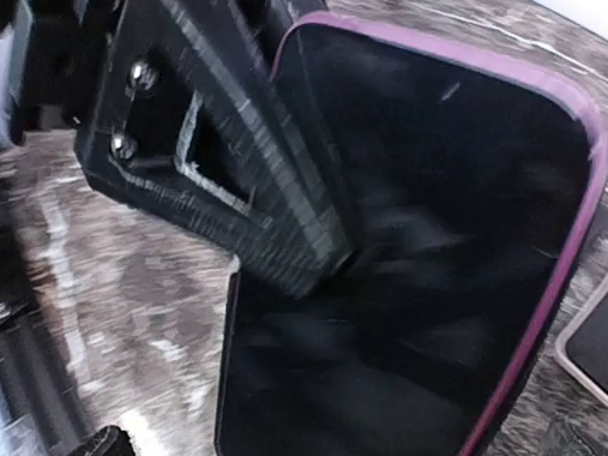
Point column 181, row 31 to point column 604, row 362, how far, in cm? Digits only.
34.2

Give the depth of point column 2, row 308 relative to the camera. Measure in cm. Digits only.
40.1

Please tell me the depth of point column 75, row 386 as seen from the camera. Measure in cm. Digits only.
35.6

Work out how far point column 181, row 31 is from the camera's viewpoint. Measure in cm. Digits only.
9.6

